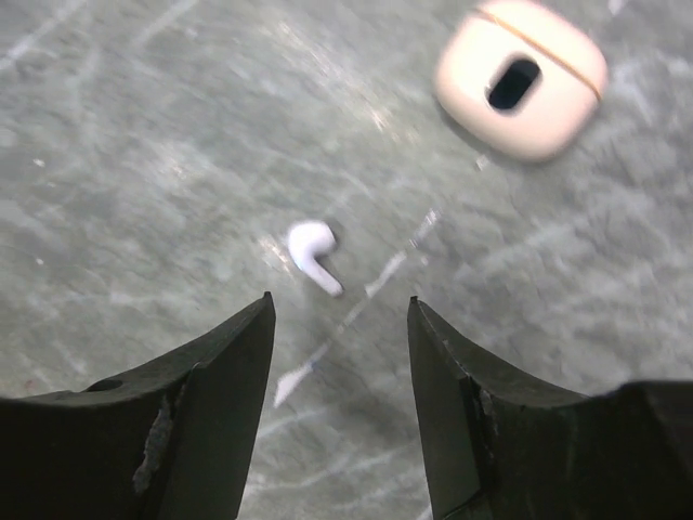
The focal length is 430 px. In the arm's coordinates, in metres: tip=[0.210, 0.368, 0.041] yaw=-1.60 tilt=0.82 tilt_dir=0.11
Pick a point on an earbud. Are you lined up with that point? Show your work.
Earbud: at (311, 237)
Going straight down, the gripper lands at: (351, 297)
Offset right in the picture ≈ -0.016 m
Offset up in the picture ≈ 0.025 m
Picture right, in the arm's axes = (cos(yaw), sin(yaw)) = (cos(-1.60), sin(-1.60)) = (-0.029, -1.000)
Picture up, in the arm's axes = (-sin(yaw), cos(yaw)) = (1.000, -0.029)
Move = offset right × picture right + offset up × picture up = -0.016 × (-0.029, -1.000) + 0.025 × (1.000, -0.029) = (0.025, 0.015) m
Target = tip + move = (0.210, 0.368) + (0.025, 0.015) = (0.235, 0.383) m
Distance to move = √(0.025² + 0.015²) = 0.029 m
Lined up (within 0.02 m)? 0.029 ≥ 0.02, so no
